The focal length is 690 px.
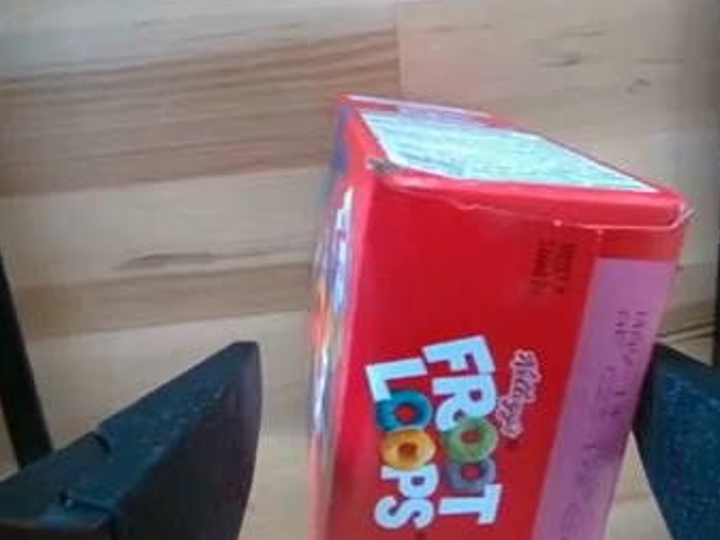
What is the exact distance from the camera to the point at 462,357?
0.089 m

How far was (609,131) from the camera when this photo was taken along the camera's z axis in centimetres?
20.5

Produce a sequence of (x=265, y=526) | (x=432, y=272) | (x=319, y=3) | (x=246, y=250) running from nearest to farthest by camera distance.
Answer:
(x=432, y=272)
(x=319, y=3)
(x=246, y=250)
(x=265, y=526)

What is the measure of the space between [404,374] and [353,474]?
1.6 centimetres

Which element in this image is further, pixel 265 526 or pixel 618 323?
pixel 265 526

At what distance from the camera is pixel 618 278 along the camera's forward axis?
3.46 inches

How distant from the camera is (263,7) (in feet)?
0.621

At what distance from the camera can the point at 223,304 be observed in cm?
21.4

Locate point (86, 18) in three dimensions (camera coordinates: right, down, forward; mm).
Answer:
(-74, -68, 188)

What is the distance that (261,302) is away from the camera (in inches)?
8.45

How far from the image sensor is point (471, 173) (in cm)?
8.9

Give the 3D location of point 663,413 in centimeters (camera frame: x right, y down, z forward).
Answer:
(4.2, 2.0, 9.3)

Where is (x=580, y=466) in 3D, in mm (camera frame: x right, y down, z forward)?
(31, 27, 96)

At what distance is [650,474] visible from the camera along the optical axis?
9.8 centimetres

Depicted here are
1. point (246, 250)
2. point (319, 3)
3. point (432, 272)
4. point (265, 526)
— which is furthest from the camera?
point (265, 526)

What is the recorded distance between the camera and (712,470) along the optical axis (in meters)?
0.082

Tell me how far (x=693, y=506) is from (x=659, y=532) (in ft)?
0.615

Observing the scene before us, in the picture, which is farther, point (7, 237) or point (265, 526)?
point (265, 526)

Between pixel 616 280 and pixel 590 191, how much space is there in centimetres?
1.2

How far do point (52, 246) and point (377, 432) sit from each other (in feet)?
0.489

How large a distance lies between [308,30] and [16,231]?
102mm

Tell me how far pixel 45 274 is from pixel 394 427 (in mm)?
153

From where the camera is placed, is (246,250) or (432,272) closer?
(432,272)
